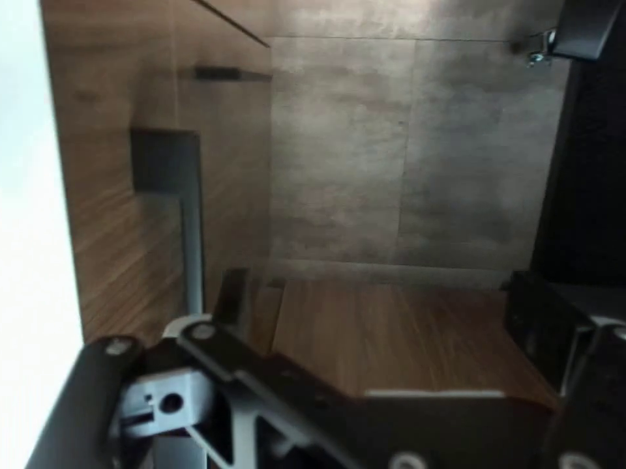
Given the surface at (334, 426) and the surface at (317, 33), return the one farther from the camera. surface at (317, 33)
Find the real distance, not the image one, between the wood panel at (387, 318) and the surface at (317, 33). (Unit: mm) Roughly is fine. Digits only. 560
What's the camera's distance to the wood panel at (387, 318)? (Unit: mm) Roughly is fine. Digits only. 817
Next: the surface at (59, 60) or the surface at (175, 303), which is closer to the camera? surface at (59, 60)
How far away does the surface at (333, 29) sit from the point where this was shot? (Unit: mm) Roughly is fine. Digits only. 931
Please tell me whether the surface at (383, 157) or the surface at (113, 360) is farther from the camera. surface at (383, 157)
